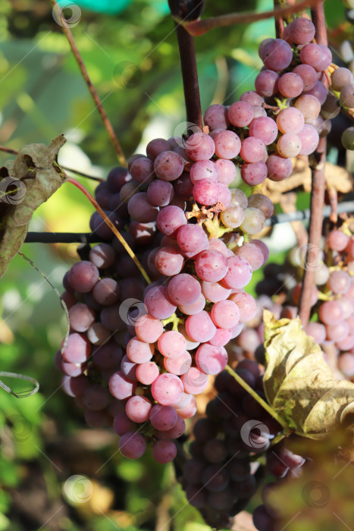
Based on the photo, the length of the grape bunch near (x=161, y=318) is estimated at 16.3 cm.
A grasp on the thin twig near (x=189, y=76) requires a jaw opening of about 0.7 cm.
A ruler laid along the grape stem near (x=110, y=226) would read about 6.5 cm.
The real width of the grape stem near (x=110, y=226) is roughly 0.2 cm.
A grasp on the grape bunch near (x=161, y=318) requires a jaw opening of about 9.0 cm.
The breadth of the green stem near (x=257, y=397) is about 0.3 cm.
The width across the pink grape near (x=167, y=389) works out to 1.6 cm.
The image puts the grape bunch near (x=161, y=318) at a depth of 34.0 cm.
